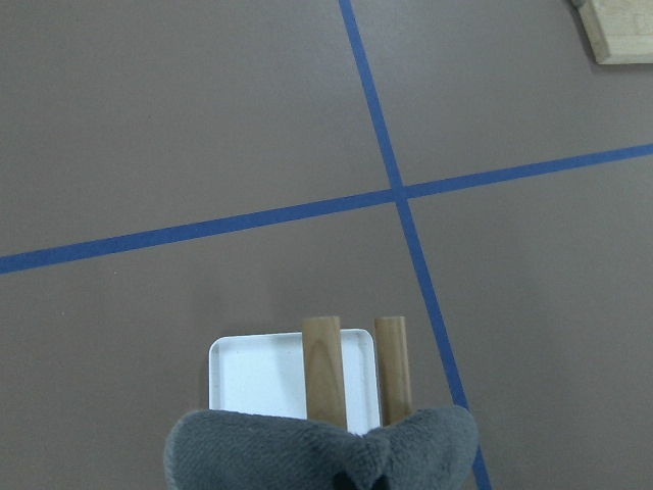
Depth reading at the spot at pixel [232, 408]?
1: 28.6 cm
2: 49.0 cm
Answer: 1
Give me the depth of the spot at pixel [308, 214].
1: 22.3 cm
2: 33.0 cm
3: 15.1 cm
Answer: 2
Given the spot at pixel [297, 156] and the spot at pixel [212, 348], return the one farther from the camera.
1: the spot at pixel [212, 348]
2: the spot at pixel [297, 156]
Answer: 2
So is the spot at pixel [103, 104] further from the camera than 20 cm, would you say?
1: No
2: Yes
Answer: 2
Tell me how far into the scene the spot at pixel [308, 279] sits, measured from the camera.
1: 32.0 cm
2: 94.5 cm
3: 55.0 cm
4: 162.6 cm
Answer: 1
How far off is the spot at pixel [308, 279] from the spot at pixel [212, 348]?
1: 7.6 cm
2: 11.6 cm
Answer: 1
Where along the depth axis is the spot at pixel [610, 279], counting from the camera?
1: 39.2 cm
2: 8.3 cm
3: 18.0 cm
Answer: 1
